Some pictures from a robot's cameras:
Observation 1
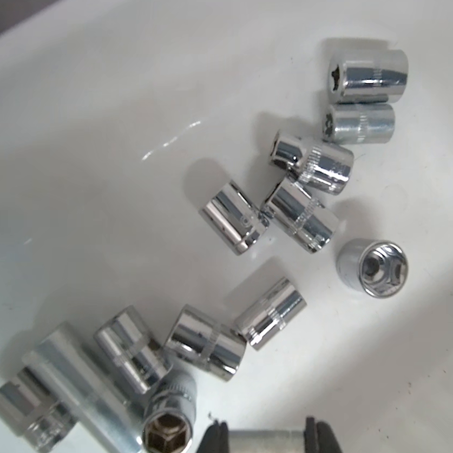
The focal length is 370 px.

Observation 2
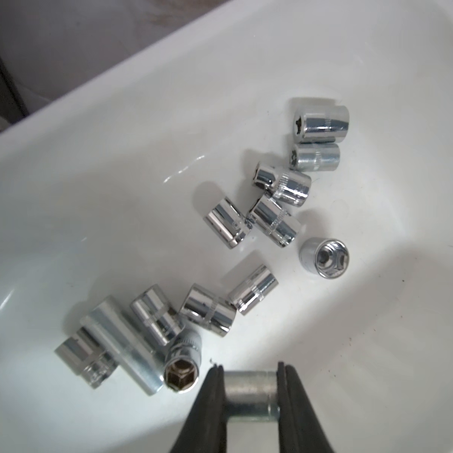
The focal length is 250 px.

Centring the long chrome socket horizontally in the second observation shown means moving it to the right.
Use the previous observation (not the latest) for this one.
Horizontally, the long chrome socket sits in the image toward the left.
